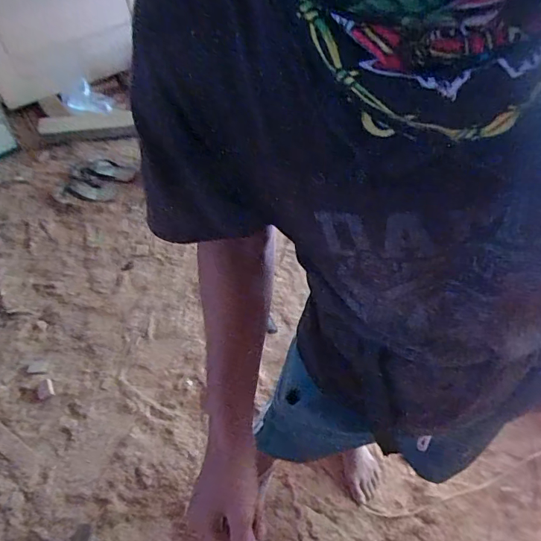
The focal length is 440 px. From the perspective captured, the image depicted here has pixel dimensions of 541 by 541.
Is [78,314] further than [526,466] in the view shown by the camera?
Yes

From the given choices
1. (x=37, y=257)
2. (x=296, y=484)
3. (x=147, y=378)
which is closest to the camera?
(x=296, y=484)

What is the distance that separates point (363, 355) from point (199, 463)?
913 mm

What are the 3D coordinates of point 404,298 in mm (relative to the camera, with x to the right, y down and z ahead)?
(102, 21, 335)

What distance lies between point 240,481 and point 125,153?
1.456 m

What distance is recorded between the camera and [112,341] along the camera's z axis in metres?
1.383

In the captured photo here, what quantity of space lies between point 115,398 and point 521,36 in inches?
52.35

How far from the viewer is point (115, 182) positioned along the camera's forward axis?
1614 mm

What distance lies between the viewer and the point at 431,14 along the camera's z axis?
0.149 m

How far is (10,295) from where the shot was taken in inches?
54.69

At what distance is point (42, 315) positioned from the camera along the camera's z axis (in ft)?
4.612

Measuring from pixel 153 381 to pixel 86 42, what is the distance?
4.011ft

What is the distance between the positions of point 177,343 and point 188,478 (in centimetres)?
38.9

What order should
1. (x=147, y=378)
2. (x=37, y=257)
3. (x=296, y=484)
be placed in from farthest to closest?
(x=37, y=257), (x=147, y=378), (x=296, y=484)

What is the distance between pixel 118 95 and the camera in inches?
66.47

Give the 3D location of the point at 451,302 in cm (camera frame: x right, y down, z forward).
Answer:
(14.2, 2.5, 34.3)

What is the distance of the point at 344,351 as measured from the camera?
19.06 inches

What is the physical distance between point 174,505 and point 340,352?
34.39 inches

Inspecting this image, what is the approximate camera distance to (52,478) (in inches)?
45.08

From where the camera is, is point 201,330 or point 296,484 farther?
point 201,330

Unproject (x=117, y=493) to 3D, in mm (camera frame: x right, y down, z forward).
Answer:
(-401, 584, 1145)

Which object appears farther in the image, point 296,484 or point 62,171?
point 62,171

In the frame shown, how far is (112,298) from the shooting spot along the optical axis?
56.85 inches
